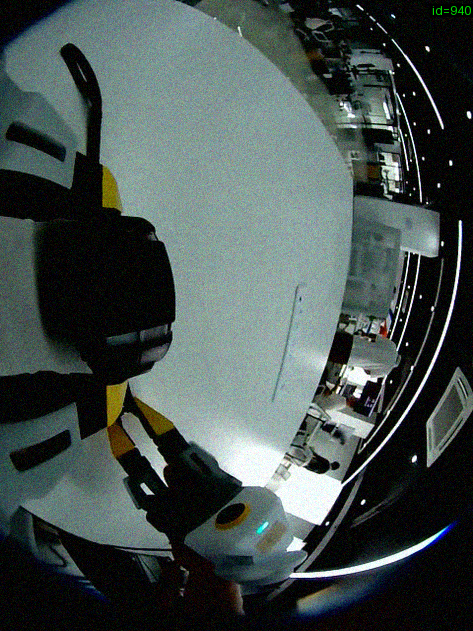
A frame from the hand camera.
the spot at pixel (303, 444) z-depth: 2818 mm
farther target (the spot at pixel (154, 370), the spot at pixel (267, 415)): the spot at pixel (267, 415)
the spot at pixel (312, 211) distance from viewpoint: 371 mm
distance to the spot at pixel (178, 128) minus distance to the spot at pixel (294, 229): -191 mm
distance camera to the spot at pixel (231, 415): 330 mm
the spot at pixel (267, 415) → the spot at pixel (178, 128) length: 590 mm
